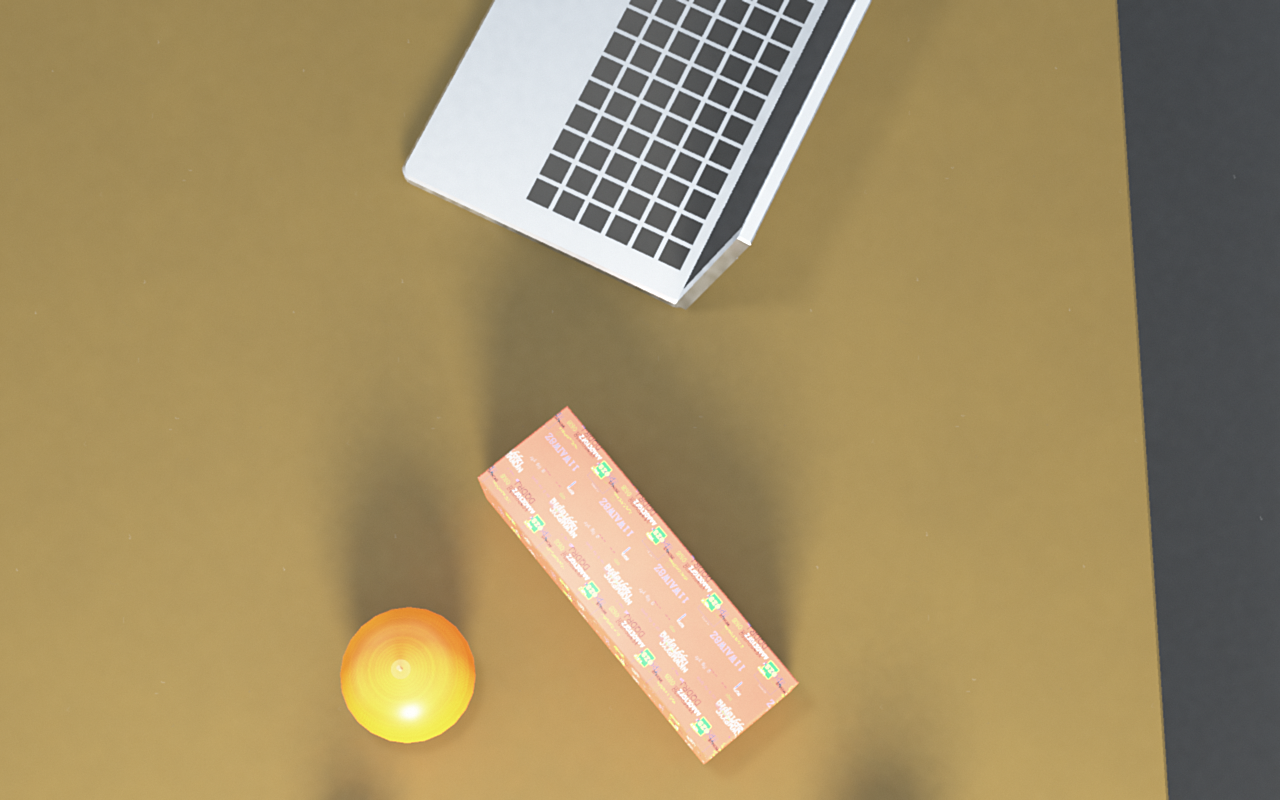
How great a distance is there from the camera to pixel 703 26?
1.272 meters

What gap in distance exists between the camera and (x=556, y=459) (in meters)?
1.143

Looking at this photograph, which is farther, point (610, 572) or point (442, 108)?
point (442, 108)

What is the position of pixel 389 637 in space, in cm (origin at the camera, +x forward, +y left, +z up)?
(112.4, 14.7, -13.9)

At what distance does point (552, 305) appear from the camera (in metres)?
1.242

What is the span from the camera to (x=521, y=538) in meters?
1.188

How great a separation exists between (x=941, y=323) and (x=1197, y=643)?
3.251 ft

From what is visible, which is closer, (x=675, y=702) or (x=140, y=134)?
(x=675, y=702)

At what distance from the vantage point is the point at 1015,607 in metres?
1.197

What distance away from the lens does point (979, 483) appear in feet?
3.986

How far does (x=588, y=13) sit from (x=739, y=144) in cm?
13.6

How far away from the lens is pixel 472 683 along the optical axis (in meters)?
1.145

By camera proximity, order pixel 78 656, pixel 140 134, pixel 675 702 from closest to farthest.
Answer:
pixel 675 702 < pixel 78 656 < pixel 140 134

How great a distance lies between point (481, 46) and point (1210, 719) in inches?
47.99

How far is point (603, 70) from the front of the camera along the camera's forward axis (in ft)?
4.149

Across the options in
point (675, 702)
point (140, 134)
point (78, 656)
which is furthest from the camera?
point (140, 134)

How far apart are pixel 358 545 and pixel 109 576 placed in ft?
0.514

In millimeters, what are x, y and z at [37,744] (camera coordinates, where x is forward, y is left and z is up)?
(1178, 370, -212)

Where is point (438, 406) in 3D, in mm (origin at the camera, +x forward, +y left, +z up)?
(1226, 129, -4)

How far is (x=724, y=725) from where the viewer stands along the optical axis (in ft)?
3.635

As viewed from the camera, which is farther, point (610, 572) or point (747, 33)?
point (747, 33)

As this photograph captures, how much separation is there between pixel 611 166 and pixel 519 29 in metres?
0.114

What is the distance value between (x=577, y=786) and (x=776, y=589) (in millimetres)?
173
